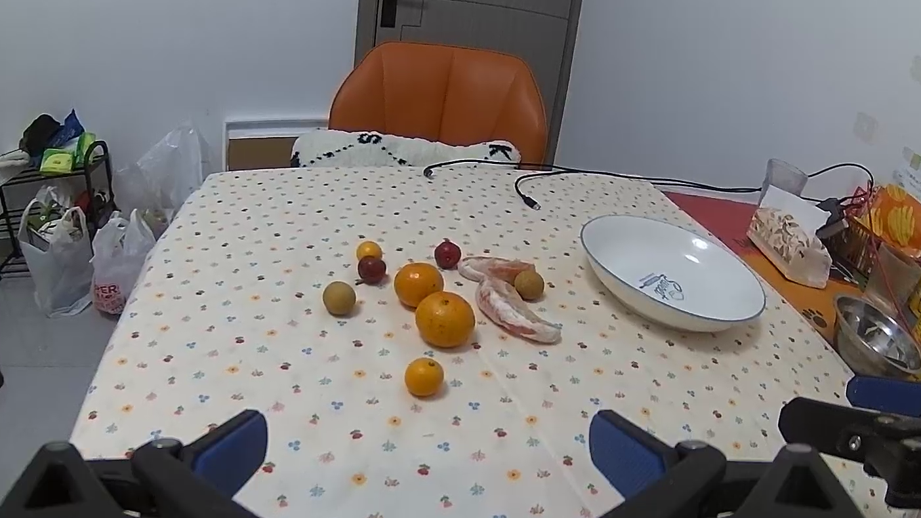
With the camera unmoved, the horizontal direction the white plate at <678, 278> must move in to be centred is left.
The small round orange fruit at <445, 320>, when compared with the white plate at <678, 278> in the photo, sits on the left.
